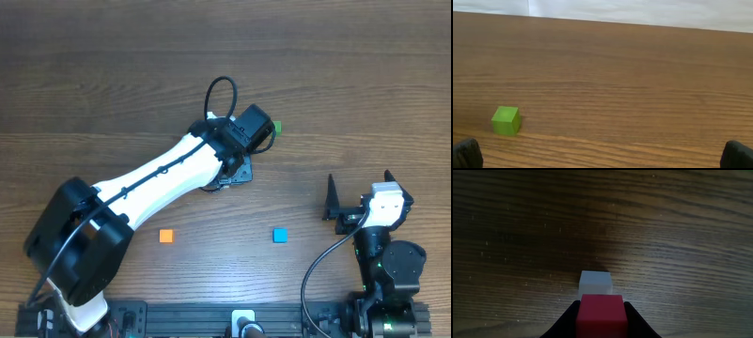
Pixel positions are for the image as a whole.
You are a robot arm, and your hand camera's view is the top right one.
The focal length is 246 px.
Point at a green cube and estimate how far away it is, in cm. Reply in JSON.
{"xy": [505, 121], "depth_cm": 31.0}
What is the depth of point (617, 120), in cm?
35.5
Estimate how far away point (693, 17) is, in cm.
62.2
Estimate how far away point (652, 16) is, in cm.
62.8
